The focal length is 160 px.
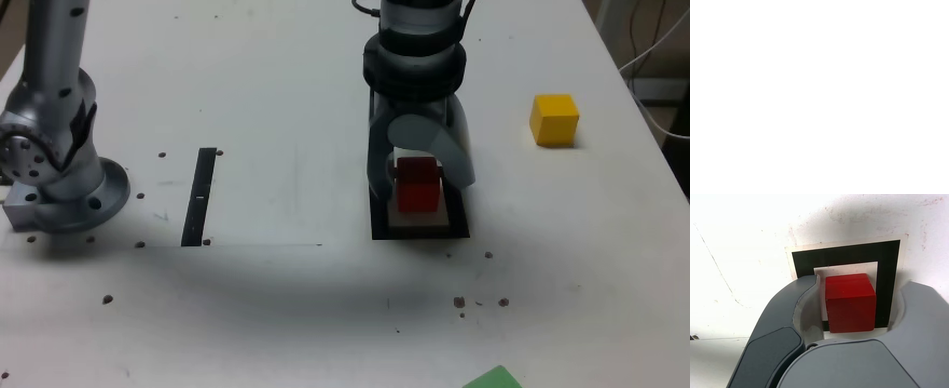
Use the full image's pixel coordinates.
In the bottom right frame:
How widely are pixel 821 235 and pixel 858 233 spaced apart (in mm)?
32

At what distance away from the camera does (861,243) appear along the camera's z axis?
140 millimetres

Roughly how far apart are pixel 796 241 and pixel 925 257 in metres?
0.118

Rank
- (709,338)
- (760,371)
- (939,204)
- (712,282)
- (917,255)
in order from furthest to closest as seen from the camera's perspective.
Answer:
(709,338) → (712,282) → (917,255) → (939,204) → (760,371)

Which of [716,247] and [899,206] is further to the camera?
[716,247]

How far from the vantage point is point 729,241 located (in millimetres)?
145

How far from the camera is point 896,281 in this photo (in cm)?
15.9

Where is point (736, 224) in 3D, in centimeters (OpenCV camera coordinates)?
(-7.1, -5.8, 13.6)

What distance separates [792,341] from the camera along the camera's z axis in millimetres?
70

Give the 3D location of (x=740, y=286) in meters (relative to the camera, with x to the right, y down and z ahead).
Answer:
(-0.085, -0.005, 0.171)

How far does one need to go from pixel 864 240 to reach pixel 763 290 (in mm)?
115

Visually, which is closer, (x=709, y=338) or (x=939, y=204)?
(x=939, y=204)

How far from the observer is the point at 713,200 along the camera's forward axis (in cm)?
12.7

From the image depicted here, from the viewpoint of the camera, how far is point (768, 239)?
0.466 ft

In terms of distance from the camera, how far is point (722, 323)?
203mm

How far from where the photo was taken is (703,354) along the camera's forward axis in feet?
0.792

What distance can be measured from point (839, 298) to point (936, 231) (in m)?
0.099
